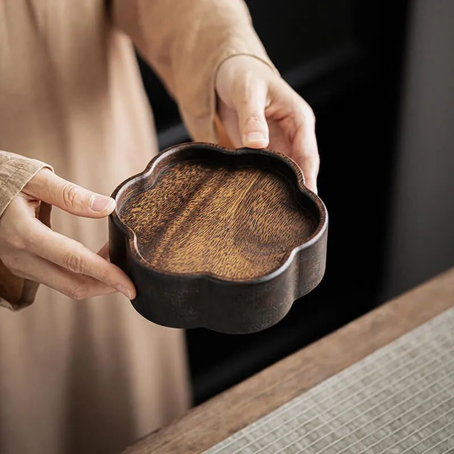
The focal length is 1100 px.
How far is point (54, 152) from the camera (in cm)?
104.0
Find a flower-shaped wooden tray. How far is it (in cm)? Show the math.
Location: (218, 236)
Edge pixels: (109, 231), (325, 243)
Size in pixels = sqrt((325 - 109)**2 + (243 - 231)**2) = 216 px
Actual size ~ 15.3 cm
Distance = focal length * actual size / size in pixels = 1100 * 15.3 / 216 = 77.9 cm
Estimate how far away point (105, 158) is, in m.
1.087
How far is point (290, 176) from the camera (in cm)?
82.9
